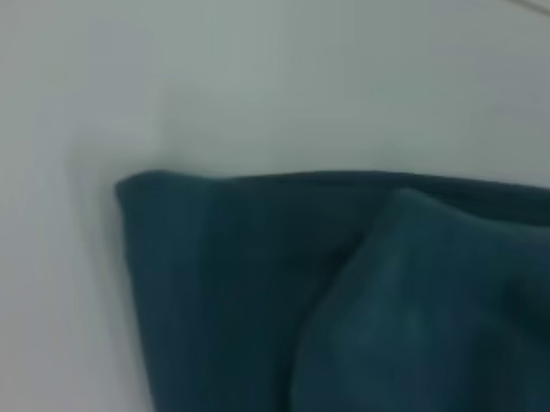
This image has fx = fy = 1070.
The z-distance from the camera to the point at (x=281, y=263) is 25.7 cm.
The z-distance from the camera to the shirt at pixel (x=468, y=372) is 26.5 cm.
The z-distance from the camera to the point at (x=351, y=210) is 27.0 cm.
The z-distance from the camera to the point at (x=506, y=293) is 28.0 cm.
